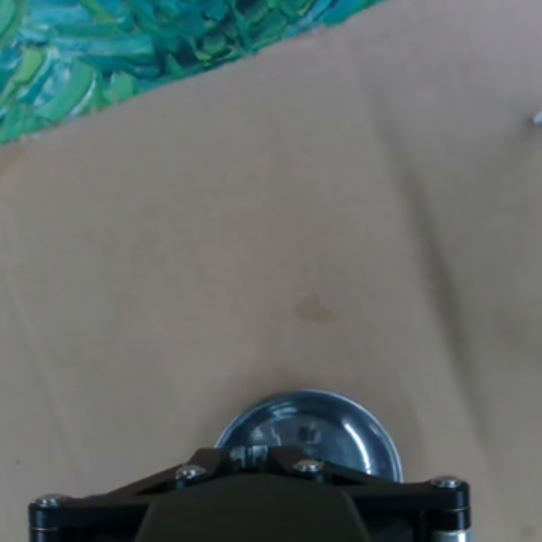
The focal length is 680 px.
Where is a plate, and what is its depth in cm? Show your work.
Location: (306, 429)
Endpoints: (243, 413), (393, 442)
Span in the image = √((393 - 243)² + (442 - 413)²) = 153 px
Physical span ≈ 6.2 cm
Depth = focal length × physical span / span in the image = 680 × 6.2 / 153 = 27.6 cm
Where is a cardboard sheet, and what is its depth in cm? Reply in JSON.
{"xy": [145, 258], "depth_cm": 27.5}
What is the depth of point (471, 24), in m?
0.272
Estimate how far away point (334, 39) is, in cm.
27.1
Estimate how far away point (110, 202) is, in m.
0.273
